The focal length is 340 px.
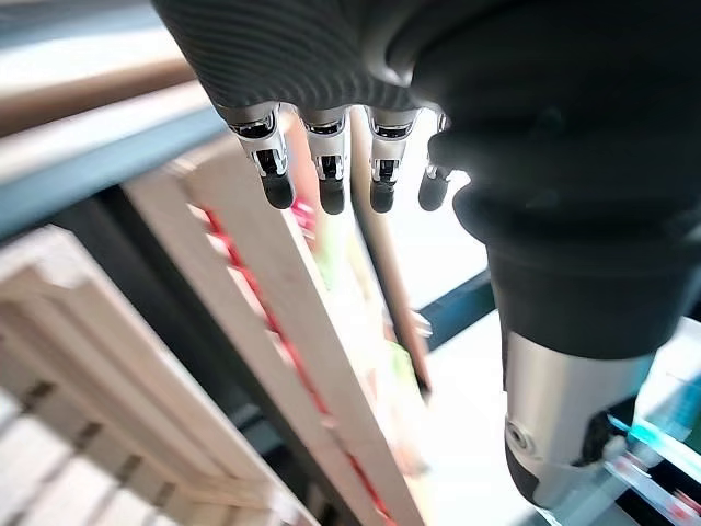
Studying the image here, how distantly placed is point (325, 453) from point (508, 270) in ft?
1.879

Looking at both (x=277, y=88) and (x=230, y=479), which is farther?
(x=230, y=479)

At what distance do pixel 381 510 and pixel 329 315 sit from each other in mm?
532

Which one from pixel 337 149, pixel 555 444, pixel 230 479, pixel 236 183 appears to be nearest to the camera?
pixel 555 444

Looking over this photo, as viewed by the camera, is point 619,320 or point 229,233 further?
point 229,233

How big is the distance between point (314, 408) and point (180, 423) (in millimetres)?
169

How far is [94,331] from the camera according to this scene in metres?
0.341

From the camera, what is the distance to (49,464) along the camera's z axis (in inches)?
13.56

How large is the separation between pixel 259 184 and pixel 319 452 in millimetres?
441

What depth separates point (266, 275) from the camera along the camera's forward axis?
1.155 feet

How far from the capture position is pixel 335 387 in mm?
459

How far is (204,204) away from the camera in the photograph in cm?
30.2

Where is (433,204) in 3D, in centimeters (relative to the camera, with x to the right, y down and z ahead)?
(3.8, -4.0, 17.0)

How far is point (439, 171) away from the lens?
0.150 meters

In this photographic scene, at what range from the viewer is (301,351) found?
42.0 centimetres

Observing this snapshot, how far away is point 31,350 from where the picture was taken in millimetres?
336

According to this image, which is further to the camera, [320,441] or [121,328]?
[320,441]

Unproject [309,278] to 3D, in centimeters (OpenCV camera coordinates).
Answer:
(-4.9, -0.5, 35.4)

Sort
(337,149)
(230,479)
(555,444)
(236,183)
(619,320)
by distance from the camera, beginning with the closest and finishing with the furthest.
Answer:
(619,320) → (555,444) → (337,149) → (236,183) → (230,479)

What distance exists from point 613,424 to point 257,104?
11.0cm

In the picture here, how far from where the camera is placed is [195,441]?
449 mm

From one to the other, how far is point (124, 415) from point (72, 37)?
38.4cm

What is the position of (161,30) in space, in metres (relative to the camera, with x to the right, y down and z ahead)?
(-0.139, -0.181, 0.245)
